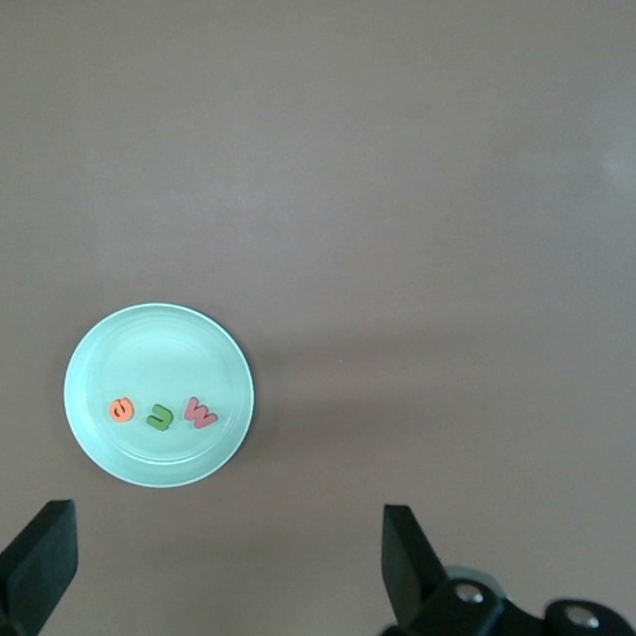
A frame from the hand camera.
[INFO] jaw tip to the blue plate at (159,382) distance (mm): 414
